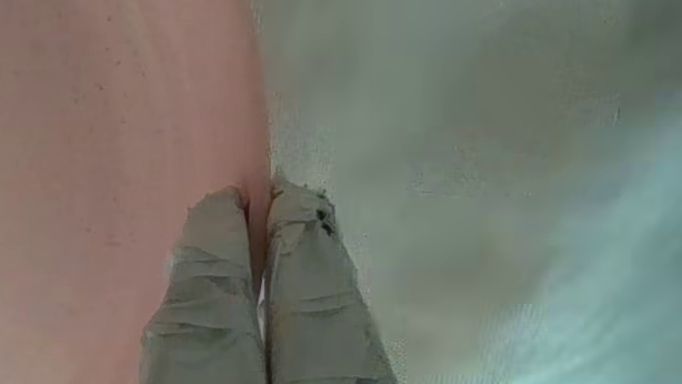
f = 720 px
How much is the distance from the spot at pixel (491, 139) to the spot at pixel (278, 131)?
(1) 0.145 meters (2) 0.075 meters (3) 0.039 meters

3

Depth reading at the spot at pixel (394, 248)?
(1) 0.066 meters (2) 0.142 meters

2

Checking: how far is the spot at pixel (413, 83) from my camera right now?
(1) 0.058 meters (2) 0.138 meters (3) 0.089 meters (4) 0.212 meters

2

Need depth of the spot at pixel (4, 373) from the camera.
(1) 0.907 meters (2) 0.501 meters (3) 0.153 meters (4) 0.277 meters

3

